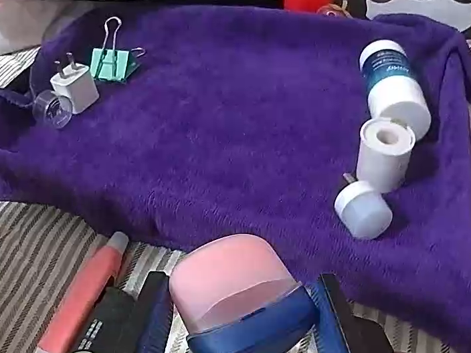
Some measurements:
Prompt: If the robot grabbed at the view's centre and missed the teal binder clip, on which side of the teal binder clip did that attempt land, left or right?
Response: right

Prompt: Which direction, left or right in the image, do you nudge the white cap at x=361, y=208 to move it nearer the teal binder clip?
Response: left

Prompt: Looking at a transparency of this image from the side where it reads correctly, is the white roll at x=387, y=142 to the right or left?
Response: right

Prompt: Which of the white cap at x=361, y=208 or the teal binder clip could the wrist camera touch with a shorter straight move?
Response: the white cap

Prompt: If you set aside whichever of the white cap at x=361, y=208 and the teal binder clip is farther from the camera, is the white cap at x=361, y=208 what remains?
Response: yes

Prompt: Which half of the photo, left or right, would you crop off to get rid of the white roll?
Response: right

